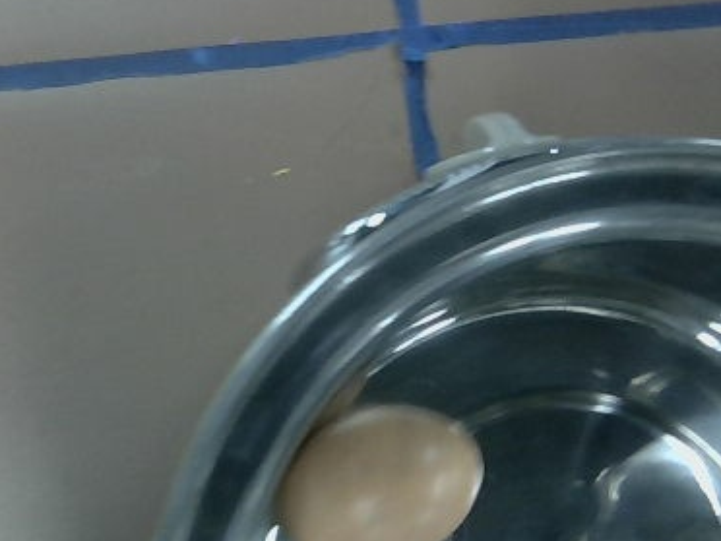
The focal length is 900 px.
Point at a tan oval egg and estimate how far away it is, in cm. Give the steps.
Position in the image: (384, 481)
Endpoints: (280, 485), (479, 485)
Size in the image = 479 - 280 = 199 px
Real size ~ 5.2 cm
Distance = focal length * real size / size in the image = 900 * 5.2 / 199 = 23.5 cm
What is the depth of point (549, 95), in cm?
35.7
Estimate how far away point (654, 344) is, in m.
0.29
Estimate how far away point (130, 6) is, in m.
0.35
